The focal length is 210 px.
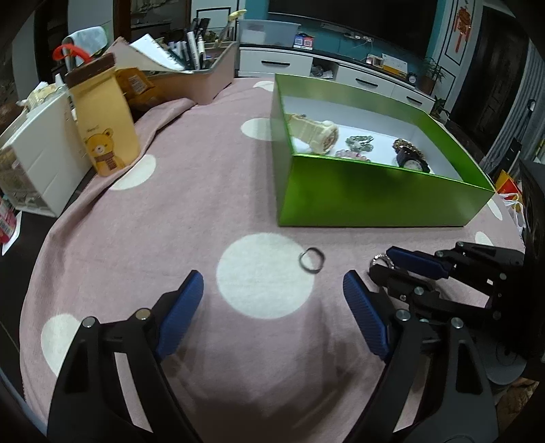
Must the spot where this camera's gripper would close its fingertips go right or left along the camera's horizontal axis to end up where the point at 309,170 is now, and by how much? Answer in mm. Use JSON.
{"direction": "right", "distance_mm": 23}

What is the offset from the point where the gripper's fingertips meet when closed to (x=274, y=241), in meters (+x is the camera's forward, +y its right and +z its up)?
(0.037, 0.002, 0.015)

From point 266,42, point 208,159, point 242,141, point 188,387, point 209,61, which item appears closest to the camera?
point 188,387

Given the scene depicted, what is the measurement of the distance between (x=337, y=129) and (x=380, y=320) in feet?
0.696

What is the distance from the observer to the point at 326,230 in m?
0.179

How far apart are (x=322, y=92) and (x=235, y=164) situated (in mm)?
174

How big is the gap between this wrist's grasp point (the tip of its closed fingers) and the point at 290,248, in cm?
3.8

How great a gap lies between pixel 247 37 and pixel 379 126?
1.604 m

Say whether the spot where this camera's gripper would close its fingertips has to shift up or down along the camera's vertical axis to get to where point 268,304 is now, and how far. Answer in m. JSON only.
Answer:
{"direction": "down", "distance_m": 0.026}

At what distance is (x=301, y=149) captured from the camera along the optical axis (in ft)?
0.818

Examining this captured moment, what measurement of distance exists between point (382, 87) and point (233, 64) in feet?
5.919

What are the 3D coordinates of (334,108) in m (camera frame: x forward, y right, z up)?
(0.283, 0.096, 0.165)

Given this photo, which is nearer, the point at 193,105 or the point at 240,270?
the point at 240,270

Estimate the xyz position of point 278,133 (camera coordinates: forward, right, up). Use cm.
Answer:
(18.6, 0.5, 7.8)

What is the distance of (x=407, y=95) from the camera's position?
1.513 meters

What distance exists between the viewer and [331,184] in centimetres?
13.7

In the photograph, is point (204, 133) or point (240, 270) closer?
point (240, 270)

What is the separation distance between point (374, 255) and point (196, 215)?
161mm

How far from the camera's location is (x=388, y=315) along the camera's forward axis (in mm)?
73

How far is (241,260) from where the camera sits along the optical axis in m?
0.153

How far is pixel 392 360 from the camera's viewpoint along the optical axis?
0.048 m

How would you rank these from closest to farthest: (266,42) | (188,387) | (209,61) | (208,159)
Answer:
(188,387)
(208,159)
(209,61)
(266,42)

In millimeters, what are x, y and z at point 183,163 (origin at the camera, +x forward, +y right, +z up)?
(214, -99, 59)

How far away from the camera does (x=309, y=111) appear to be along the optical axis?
28.7cm

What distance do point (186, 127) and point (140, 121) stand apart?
0.077m

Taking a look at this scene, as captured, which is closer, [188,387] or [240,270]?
[188,387]

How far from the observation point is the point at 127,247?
14.5 cm
